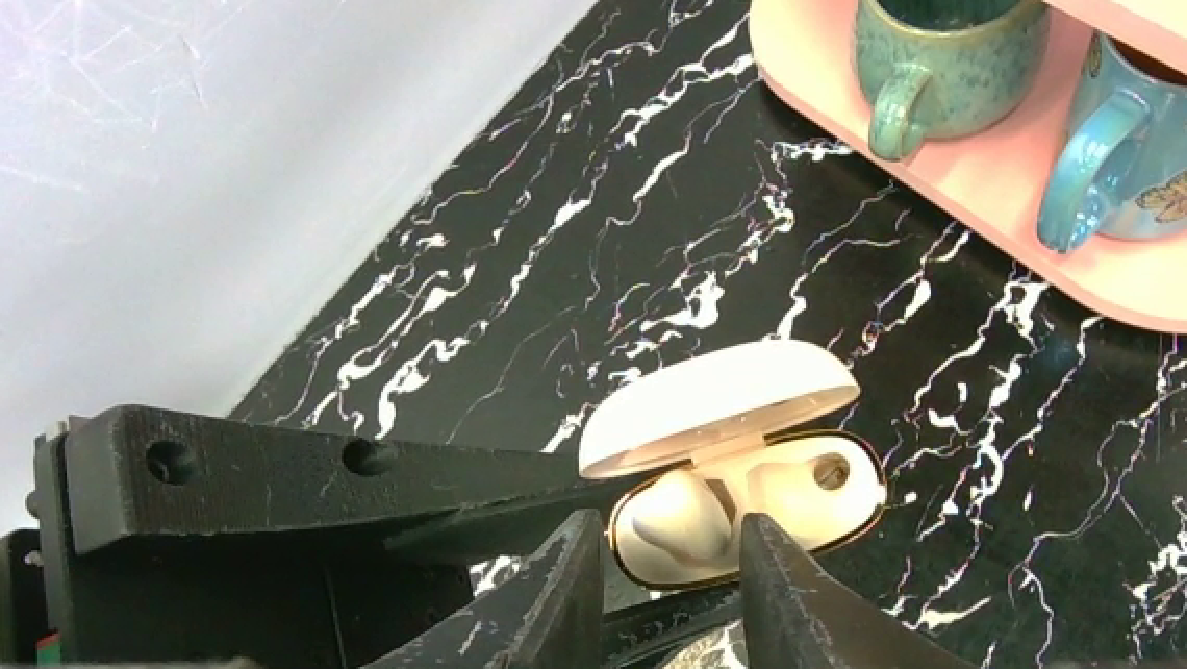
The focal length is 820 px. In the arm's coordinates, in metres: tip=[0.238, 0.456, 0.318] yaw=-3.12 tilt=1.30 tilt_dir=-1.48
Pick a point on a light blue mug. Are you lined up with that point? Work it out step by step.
Light blue mug: at (1158, 140)
Going straight down, the gripper lands at: (672, 540)
Offset right in the picture ≈ 0.178 m
Offset up in the picture ≈ 0.217 m
Picture right, in the arm's axes = (cos(yaw), sin(yaw)) = (cos(-3.12), sin(-3.12)) = (-1.000, -0.022)
Picture up, in the arm's axes = (-sin(yaw), cos(yaw)) = (0.022, -1.000)
Move = offset right × picture right + offset up × picture up = 0.178 × (-1.000, -0.022) + 0.217 × (0.022, -1.000) = (-0.173, -0.221) m
New position = tip + move = (0.238, 0.456) + (-0.173, -0.221) = (0.065, 0.235) m
Distance to move = √((-0.173)² + (-0.221)²) = 0.281 m
Lined up (within 0.02 m)? 0.281 ≥ 0.02, so no
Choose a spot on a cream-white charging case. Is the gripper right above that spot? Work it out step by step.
Cream-white charging case: at (700, 422)
Going straight down, the gripper lands at: (672, 540)
Offset right in the picture ≈ 0.009 m
Offset up in the picture ≈ 0.017 m
Picture right, in the arm's axes = (cos(yaw), sin(yaw)) = (cos(-3.12), sin(-3.12)) = (-1.000, -0.022)
Picture up, in the arm's axes = (-sin(yaw), cos(yaw)) = (0.022, -1.000)
Move = offset right × picture right + offset up × picture up = 0.009 × (-1.000, -0.022) + 0.017 × (0.022, -1.000) = (-0.009, -0.017) m
New position = tip + move = (0.238, 0.456) + (-0.009, -0.017) = (0.229, 0.439) m
Distance to move = √((-0.009)² + (-0.017)²) = 0.019 m
Lined up (within 0.02 m)? 0.019 < 0.02, so yes
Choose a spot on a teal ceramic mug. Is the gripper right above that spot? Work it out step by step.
Teal ceramic mug: at (950, 40)
Going straight down, the gripper lands at: (672, 540)
Offset right in the picture ≈ 0.100 m
Offset up in the picture ≈ 0.297 m
Picture right, in the arm's axes = (cos(yaw), sin(yaw)) = (cos(-3.12), sin(-3.12)) = (-1.000, -0.022)
Picture up, in the arm's axes = (-sin(yaw), cos(yaw)) = (0.022, -1.000)
Move = offset right × picture right + offset up × picture up = 0.100 × (-1.000, -0.022) + 0.297 × (0.022, -1.000) = (-0.093, -0.299) m
New position = tip + move = (0.238, 0.456) + (-0.093, -0.299) = (0.145, 0.157) m
Distance to move = √((-0.093)² + (-0.299)²) = 0.313 m
Lined up (within 0.02 m)? 0.313 ≥ 0.02, so no
